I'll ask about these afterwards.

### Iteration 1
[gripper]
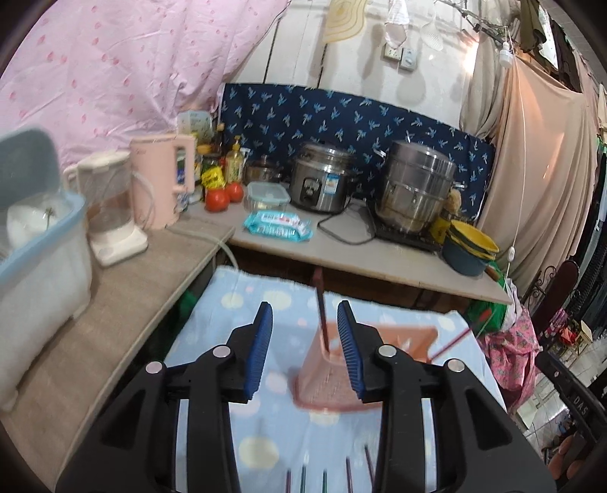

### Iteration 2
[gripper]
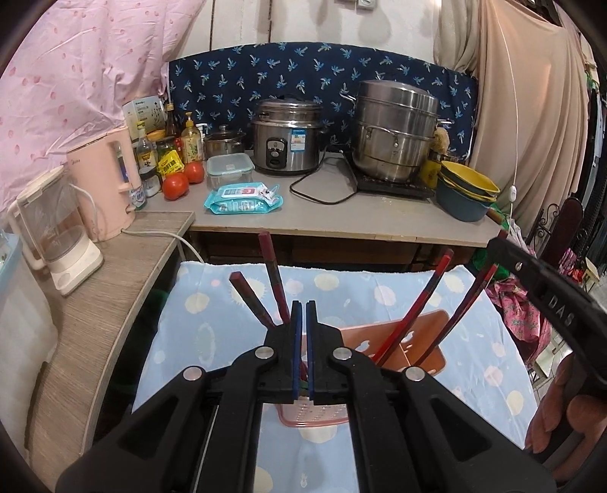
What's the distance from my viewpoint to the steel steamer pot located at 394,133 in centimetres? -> Approx. 59.6 centimetres.
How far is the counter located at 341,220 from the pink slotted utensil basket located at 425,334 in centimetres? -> Approx. 38.9 centimetres.
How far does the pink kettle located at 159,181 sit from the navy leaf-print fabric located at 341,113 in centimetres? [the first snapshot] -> Approx. 84.4 centimetres.
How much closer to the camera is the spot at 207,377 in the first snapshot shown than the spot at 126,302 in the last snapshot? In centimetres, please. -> 24.1 centimetres.
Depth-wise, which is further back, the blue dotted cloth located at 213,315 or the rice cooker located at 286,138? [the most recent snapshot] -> The rice cooker.
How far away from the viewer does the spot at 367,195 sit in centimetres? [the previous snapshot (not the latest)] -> Approx. 117.5 centimetres.
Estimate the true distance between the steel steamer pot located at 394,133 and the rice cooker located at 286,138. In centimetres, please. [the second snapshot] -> Approx. 33.8 centimetres.
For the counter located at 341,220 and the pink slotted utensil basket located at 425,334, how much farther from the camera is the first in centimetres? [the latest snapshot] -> Approx. 34.5 centimetres.
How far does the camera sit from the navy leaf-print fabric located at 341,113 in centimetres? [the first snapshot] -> Approx. 95.4 centimetres.
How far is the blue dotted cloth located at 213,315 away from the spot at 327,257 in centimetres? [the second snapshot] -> Approx. 42.4 centimetres.
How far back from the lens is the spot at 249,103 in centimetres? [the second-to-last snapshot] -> Approx. 98.7 centimetres.
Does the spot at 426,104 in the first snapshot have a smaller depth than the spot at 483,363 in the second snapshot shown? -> No.
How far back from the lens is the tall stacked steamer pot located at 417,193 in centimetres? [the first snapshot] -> Approx. 72.7 centimetres.
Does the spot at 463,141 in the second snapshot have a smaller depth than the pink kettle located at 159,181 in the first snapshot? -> No.
